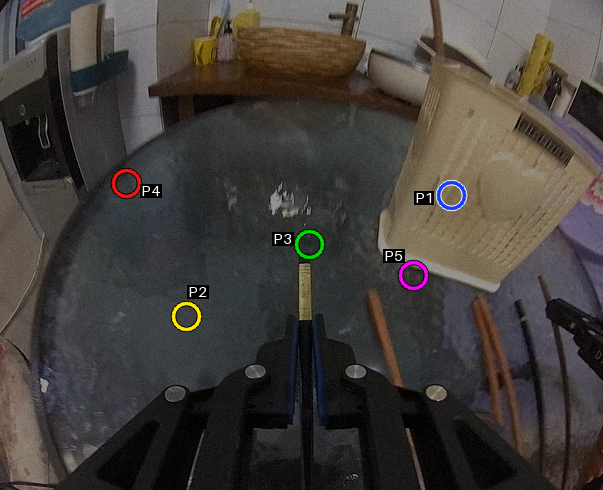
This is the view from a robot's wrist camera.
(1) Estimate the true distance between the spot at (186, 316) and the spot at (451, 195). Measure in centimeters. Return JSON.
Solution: {"estimate_cm": 19.2}
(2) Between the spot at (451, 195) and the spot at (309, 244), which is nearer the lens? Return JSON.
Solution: {"estimate": "spot at (451, 195)"}
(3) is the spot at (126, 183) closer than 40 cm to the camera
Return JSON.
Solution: {"estimate": true}
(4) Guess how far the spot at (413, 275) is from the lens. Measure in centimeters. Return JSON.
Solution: {"estimate_cm": 20.1}
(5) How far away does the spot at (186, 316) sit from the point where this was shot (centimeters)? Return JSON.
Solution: {"estimate_cm": 15.5}
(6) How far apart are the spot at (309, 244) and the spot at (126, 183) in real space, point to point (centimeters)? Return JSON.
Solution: {"estimate_cm": 21.9}
